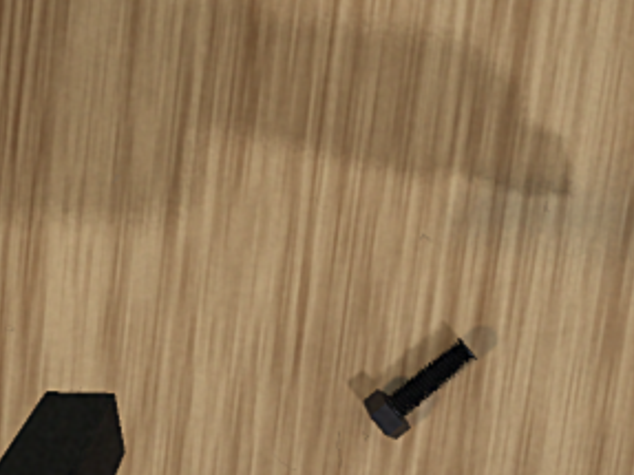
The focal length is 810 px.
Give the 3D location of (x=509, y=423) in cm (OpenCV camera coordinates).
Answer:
(4.1, 3.9, 16.7)

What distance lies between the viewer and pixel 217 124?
17.2cm

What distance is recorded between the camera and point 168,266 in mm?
173

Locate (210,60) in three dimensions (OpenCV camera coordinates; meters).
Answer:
(-0.022, -0.036, 0.172)

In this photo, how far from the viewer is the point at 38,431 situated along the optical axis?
0.095m

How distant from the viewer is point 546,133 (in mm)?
165

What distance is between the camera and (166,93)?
17.3cm

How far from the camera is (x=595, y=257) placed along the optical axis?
16.4 cm

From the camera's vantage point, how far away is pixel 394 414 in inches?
6.28

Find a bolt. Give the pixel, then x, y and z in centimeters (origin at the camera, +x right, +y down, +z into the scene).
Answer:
(416,392), at (2.0, 3.2, 16.2)

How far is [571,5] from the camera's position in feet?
0.538
